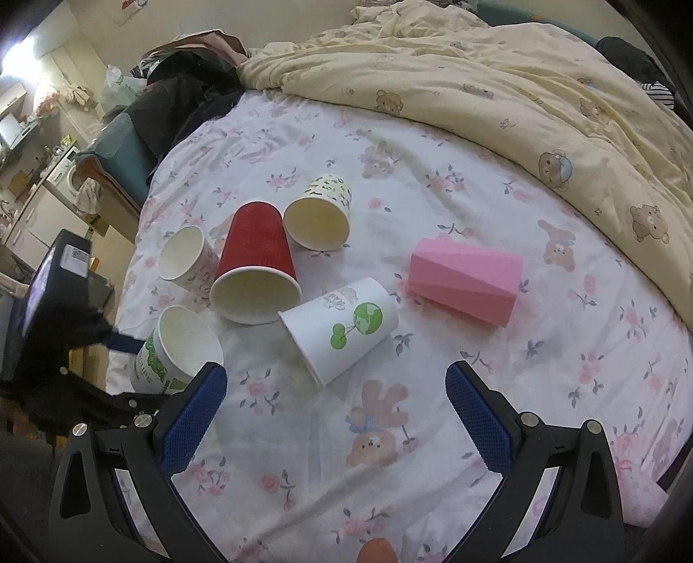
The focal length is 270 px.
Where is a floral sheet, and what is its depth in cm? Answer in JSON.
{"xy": [277, 483], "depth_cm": 18.9}
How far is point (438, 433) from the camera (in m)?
0.180
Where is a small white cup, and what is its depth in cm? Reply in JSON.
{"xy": [333, 329], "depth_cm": 18.8}
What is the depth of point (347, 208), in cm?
26.4
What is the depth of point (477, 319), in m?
0.220
